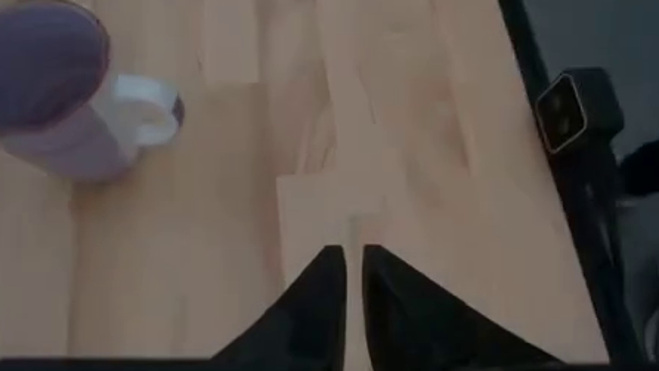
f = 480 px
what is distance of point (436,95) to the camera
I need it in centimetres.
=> 36.8 centimetres
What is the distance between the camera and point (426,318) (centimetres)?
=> 7.1 centimetres
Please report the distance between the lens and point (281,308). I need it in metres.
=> 0.074 metres
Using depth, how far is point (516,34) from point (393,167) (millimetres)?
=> 159 millimetres
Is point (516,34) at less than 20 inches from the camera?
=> yep
